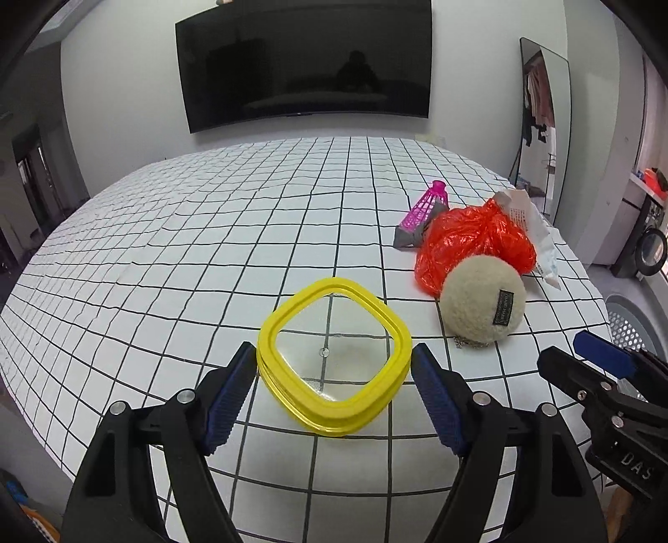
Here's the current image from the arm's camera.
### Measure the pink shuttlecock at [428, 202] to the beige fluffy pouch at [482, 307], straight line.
roughly 14.2 cm

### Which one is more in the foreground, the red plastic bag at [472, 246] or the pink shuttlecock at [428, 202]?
the red plastic bag

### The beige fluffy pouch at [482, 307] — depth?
roughly 15.1 cm

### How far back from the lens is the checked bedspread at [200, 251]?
roughly 27.9 cm

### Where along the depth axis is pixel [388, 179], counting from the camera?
roughly 40.9 cm

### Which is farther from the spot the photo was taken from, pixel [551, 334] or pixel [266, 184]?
pixel [266, 184]

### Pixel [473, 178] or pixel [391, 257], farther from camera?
pixel [473, 178]

